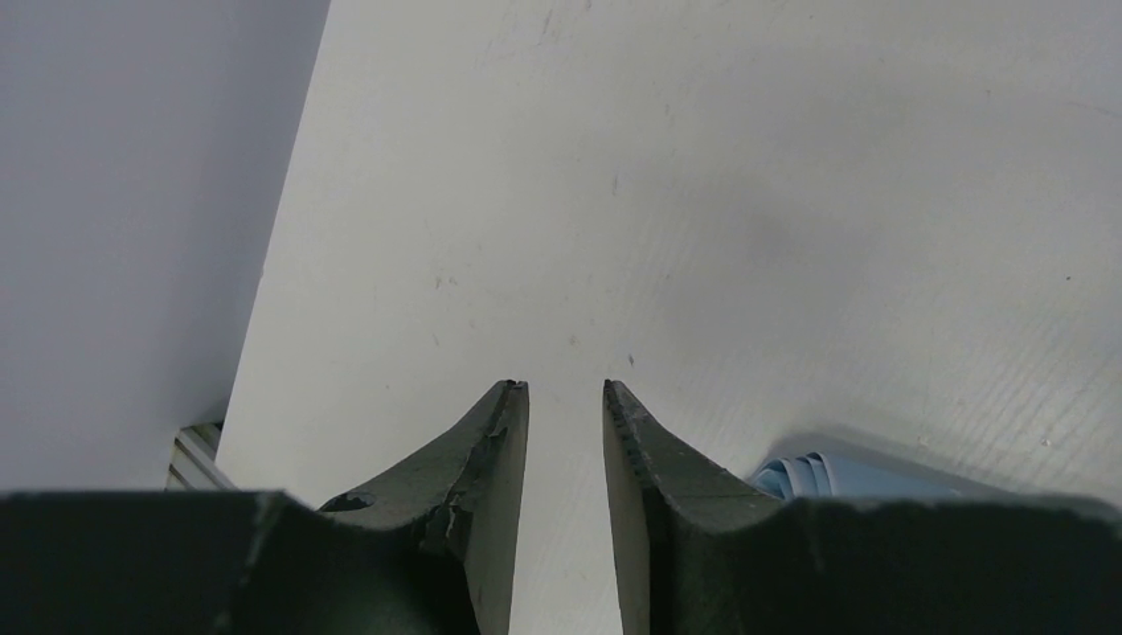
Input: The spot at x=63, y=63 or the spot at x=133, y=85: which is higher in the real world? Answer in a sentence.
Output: The one that's higher is the spot at x=63, y=63.
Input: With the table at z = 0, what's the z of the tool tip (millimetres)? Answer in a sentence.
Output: To bring its tips level with the table, the hand must descend 148 millimeters.
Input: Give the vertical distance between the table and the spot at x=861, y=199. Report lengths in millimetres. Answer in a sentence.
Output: Relative to the table, the height of the spot at x=861, y=199 is 0 millimeters.
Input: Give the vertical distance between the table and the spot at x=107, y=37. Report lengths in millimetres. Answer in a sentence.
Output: The spot at x=107, y=37 is 105 millimeters above the table.
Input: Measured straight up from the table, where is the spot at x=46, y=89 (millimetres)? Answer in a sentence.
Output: Relative to the table, the height of the spot at x=46, y=89 is 130 millimeters.
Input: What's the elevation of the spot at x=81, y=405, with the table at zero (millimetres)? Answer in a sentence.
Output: The spot at x=81, y=405 is 86 millimeters above the table.
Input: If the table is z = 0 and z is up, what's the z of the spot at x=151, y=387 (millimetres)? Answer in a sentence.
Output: Relative to the table, the height of the spot at x=151, y=387 is 36 millimeters.
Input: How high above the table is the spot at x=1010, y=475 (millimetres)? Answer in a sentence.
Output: Relative to the table, the height of the spot at x=1010, y=475 is 0 millimeters.
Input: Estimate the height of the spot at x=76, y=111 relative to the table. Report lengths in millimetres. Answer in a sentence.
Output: The spot at x=76, y=111 is 115 millimeters above the table.
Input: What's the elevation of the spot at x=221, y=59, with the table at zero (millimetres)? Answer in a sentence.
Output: Measured up from the table, the spot at x=221, y=59 is at 36 millimeters.
